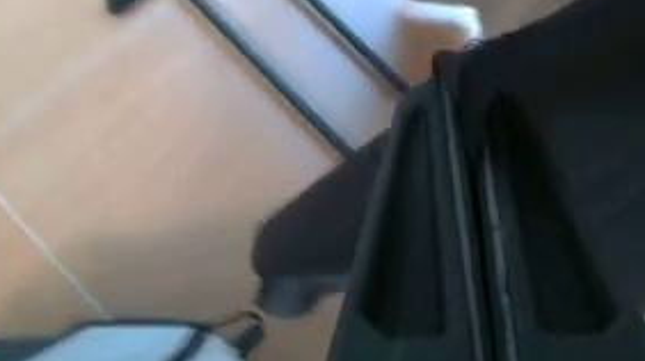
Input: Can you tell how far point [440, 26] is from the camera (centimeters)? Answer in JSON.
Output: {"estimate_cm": 146.8}
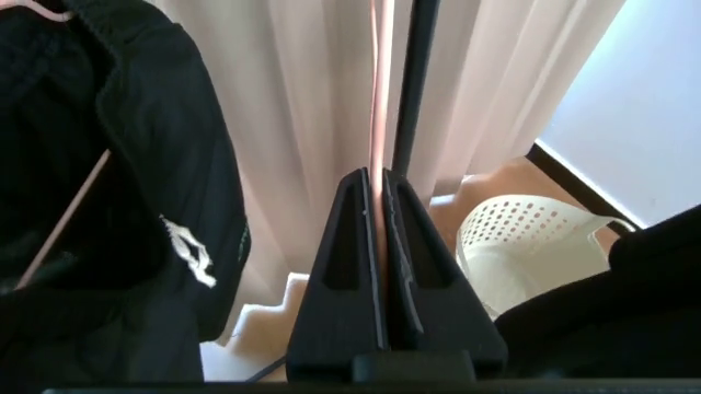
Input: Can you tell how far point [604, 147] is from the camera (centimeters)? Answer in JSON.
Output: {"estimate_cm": 122.7}
